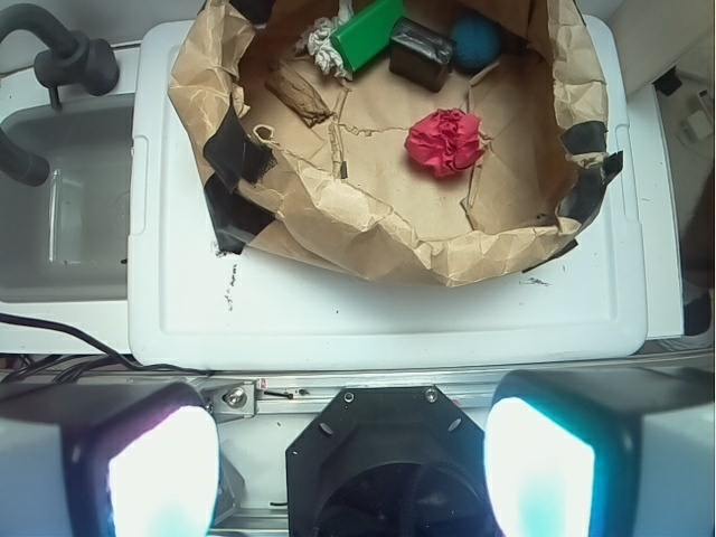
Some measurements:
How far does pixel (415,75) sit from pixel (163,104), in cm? 21.0 centimetres
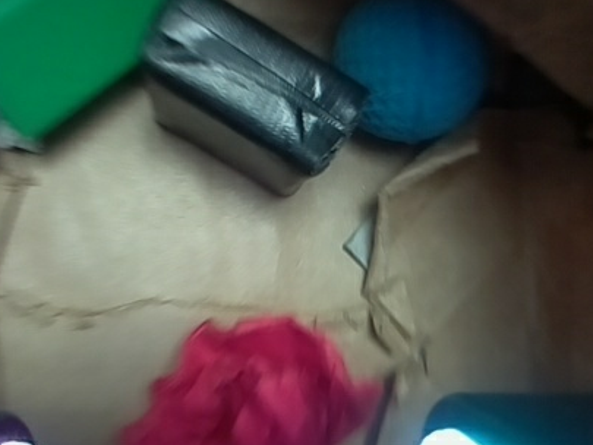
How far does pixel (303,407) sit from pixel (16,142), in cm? 9.3 centimetres
